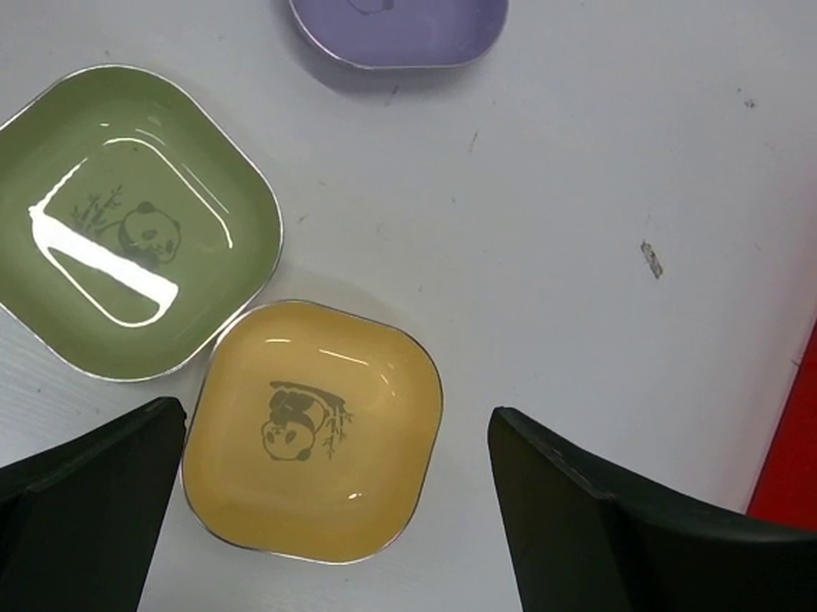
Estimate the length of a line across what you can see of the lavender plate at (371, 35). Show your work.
Physical size ≈ 11.9 cm
Edge pixels: (307, 34), (497, 34)
Size in the image = 497 - 307 = 190 px
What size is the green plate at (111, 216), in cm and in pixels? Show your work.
Physical size ≈ 14.3 cm
Edge pixels: (15, 117), (217, 333)
Size in the image = √((217 - 15)² + (333 - 117)²) = 296 px
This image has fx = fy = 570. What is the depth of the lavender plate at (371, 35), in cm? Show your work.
Depth = focal length · physical size / size in the image = 570 · 11.9 / 190 = 35.7 cm
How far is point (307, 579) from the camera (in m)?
0.358
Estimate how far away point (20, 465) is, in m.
0.097
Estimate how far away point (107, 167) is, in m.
0.311
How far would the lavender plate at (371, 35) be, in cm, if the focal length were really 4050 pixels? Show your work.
Depth = focal length · physical size / size in the image = 4050 · 11.9 / 190 = 253.7 cm
